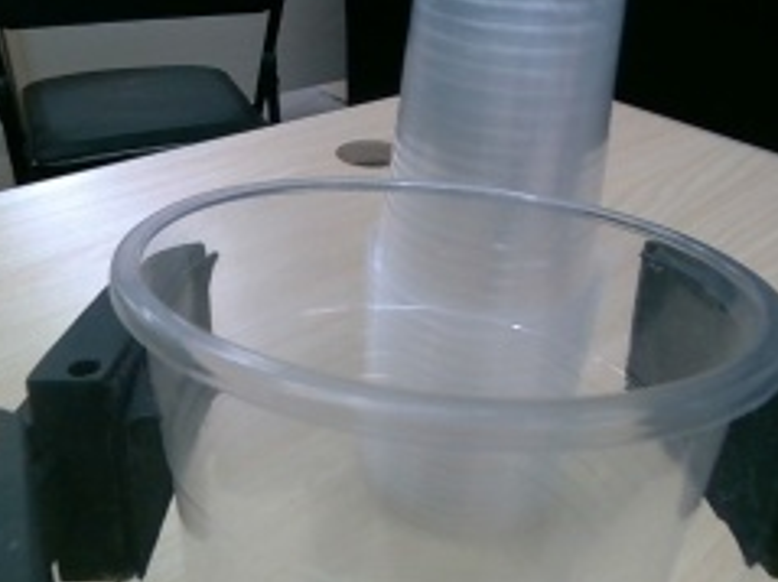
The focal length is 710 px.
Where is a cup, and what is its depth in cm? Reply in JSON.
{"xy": [415, 499], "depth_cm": 5.9}
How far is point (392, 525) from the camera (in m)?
0.061
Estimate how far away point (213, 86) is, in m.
1.279
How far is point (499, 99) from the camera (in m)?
0.166
